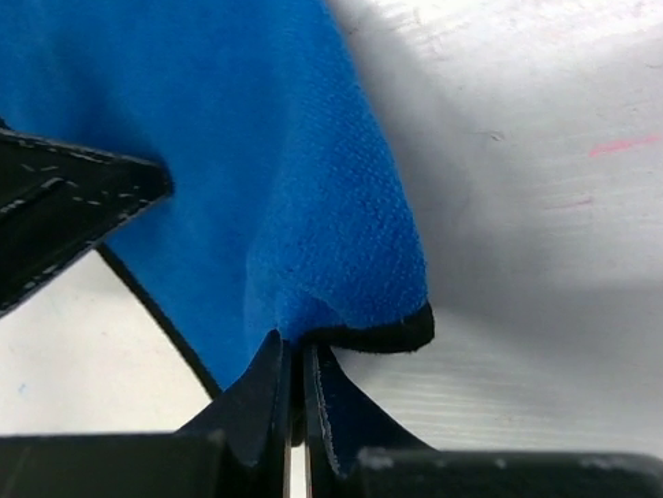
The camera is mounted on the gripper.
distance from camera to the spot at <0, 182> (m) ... 0.151
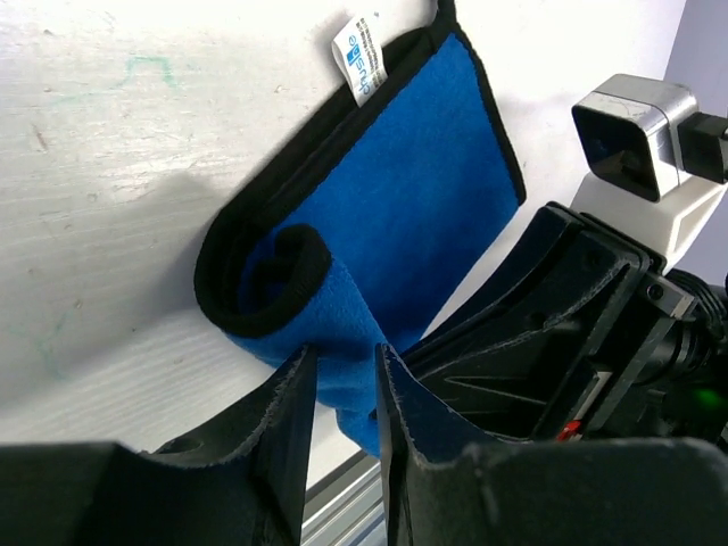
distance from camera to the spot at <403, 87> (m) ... 0.196
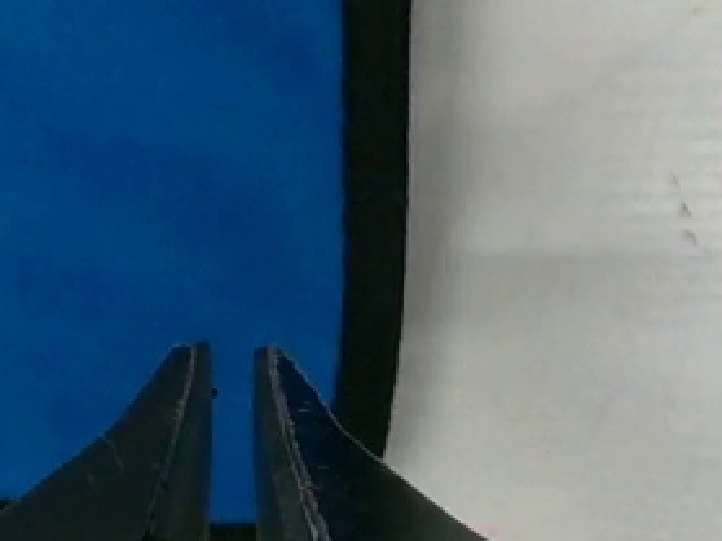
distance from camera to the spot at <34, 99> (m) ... 0.188
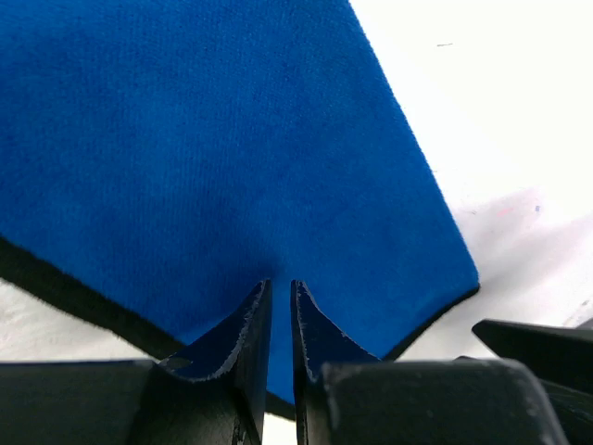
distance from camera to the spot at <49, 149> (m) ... 0.107
